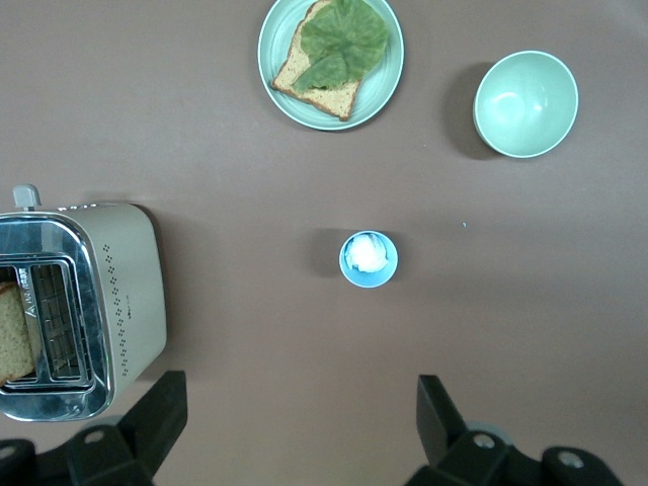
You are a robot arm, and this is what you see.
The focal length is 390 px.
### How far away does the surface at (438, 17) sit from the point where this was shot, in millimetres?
Its depth is about 545 millimetres.

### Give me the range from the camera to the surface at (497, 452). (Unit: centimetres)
Its depth is about 10.2 centimetres.

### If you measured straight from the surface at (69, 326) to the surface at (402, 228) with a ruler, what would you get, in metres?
approx 0.462 metres

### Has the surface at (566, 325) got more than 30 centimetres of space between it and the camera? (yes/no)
yes

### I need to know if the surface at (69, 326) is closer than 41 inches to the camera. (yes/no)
yes

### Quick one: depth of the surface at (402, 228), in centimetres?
59.7 centimetres, roughly.

